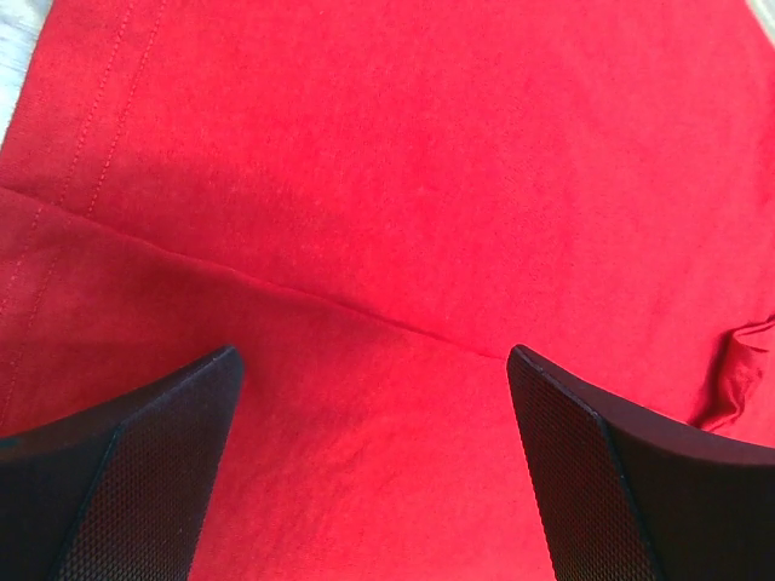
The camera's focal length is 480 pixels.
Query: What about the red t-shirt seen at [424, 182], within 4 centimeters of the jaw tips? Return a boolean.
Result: false
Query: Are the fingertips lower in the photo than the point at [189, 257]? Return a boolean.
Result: true
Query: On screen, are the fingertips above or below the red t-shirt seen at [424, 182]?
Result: below
